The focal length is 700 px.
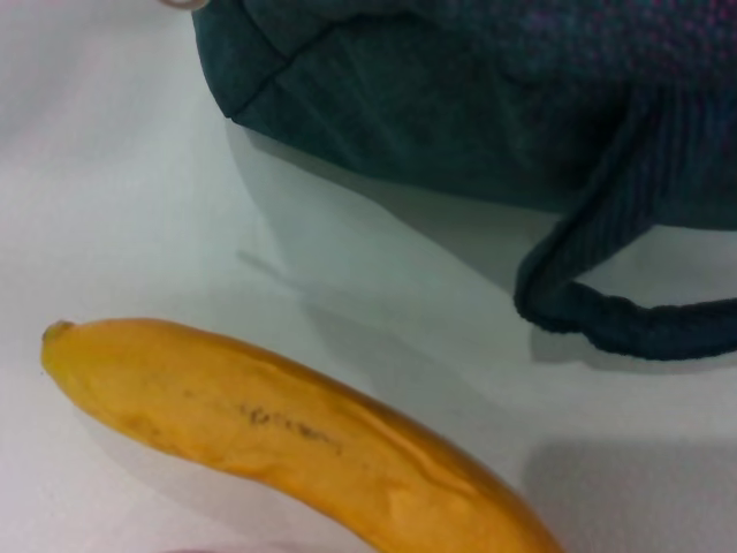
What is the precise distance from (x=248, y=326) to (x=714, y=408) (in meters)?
0.149

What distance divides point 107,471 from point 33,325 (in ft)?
0.163

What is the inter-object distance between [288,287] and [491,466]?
3.27 inches

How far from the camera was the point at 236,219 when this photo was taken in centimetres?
22.9

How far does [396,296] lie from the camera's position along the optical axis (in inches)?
8.87

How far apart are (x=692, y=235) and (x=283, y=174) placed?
14.3cm

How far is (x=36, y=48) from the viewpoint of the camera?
0.243m

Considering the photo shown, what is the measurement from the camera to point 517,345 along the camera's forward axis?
22.4 cm

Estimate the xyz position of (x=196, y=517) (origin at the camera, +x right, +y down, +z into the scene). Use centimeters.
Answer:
(-5.0, 6.7, 19.6)

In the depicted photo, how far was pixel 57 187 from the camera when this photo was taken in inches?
8.89

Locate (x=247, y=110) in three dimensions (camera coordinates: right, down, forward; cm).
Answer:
(-3.9, -5.0, 20.9)

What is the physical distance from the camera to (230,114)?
0.222 metres

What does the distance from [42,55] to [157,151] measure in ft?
0.179

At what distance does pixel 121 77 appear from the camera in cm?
24.2

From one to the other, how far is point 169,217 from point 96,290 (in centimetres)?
3.2

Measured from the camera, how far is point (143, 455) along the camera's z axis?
200 millimetres

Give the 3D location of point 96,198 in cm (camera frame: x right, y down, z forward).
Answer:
(-9.0, -2.6, 22.6)

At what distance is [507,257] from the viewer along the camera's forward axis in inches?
9.23
